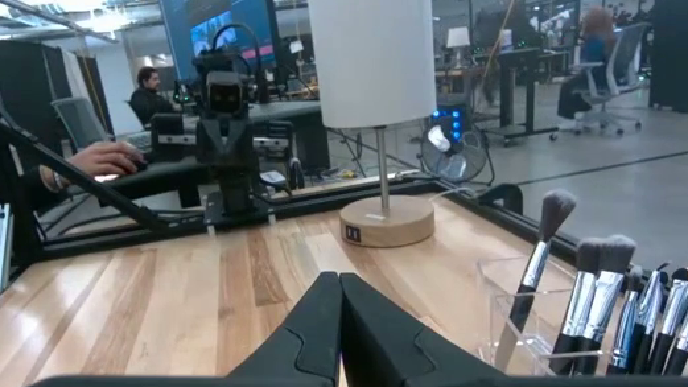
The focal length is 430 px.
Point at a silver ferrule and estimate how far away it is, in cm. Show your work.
Pixel: (535, 268)
Endpoints: (528, 285), (544, 242)
Size in pixels = √((544 - 528)² + (285 - 242)²) = 46 px
True size ≈ 3.6 cm
Depth = focal length × true size / size in pixels = 430 × 3.6 / 46 = 33.7 cm
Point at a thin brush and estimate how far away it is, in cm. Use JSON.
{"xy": [576, 316], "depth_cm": 27.9}
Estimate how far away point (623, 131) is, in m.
4.46
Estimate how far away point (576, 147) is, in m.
4.18
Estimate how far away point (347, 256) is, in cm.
58.4
